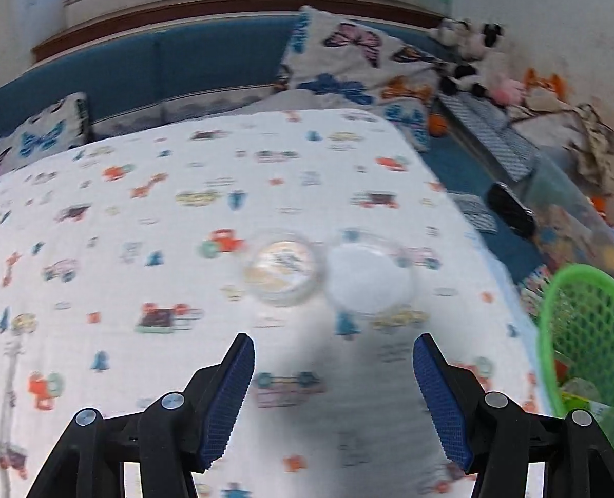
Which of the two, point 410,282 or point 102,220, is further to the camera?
point 102,220

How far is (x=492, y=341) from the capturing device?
0.789ft

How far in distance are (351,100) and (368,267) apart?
860 millimetres

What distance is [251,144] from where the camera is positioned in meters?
0.408

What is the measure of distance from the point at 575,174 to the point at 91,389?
1.167 metres

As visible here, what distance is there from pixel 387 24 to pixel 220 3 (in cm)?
70.9

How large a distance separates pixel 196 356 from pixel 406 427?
16.6 cm

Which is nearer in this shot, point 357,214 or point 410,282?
point 410,282

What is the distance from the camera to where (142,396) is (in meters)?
0.197

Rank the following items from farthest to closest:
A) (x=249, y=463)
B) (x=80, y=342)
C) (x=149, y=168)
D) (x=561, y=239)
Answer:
1. (x=561, y=239)
2. (x=149, y=168)
3. (x=80, y=342)
4. (x=249, y=463)

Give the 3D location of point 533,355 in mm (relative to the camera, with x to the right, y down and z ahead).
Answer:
(212, 100, 230)

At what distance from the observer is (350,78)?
3.141 feet

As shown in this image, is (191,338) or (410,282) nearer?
(191,338)

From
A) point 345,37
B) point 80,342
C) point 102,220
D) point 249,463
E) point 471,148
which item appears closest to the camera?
point 249,463

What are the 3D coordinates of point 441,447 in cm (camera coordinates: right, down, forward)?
(9.6, 14.7, 18.4)

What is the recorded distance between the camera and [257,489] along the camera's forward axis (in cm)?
16.4

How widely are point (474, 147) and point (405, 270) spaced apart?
0.941 metres

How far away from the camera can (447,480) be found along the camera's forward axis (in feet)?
0.546

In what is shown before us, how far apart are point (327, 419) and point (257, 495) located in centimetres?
7.6

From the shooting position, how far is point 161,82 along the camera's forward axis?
0.956 m

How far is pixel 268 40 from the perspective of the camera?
94.1 centimetres

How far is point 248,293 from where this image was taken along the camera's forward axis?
26.4cm

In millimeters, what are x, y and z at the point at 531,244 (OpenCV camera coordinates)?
(628, -18, 730)
